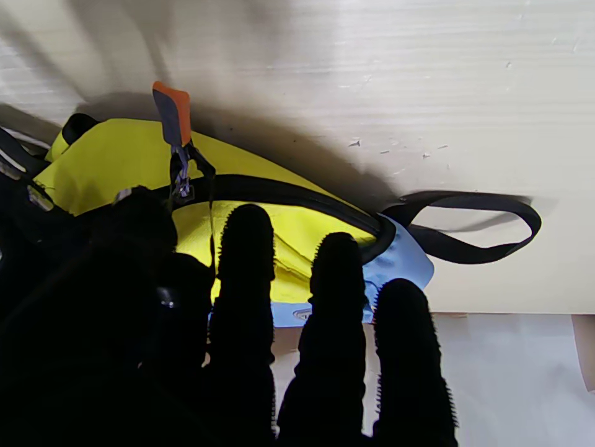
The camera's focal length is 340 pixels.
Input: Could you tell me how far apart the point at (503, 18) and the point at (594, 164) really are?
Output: 15.8 cm.
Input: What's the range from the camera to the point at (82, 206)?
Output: 18.6 cm.
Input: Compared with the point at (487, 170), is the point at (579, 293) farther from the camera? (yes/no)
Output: Yes.
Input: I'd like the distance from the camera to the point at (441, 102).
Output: 20.5 cm.
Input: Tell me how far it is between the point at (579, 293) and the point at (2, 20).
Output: 71.5 cm.
